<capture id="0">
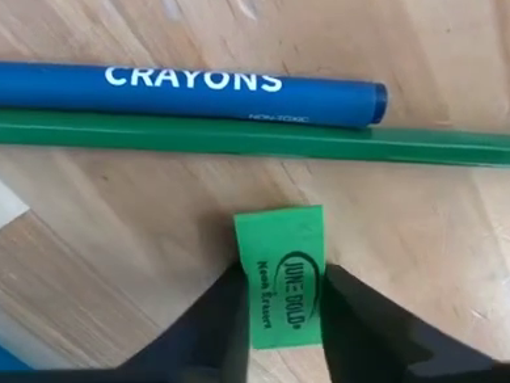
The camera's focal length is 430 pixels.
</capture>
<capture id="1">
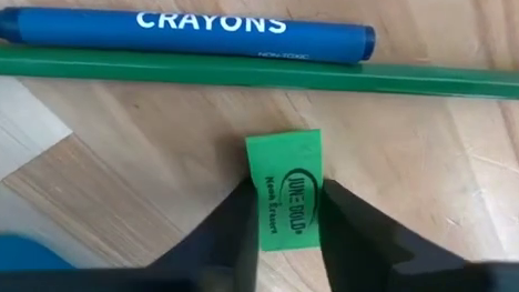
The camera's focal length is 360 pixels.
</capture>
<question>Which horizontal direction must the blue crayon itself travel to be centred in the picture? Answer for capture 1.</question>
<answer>Right.</answer>
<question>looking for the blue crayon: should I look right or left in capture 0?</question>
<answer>Left.</answer>
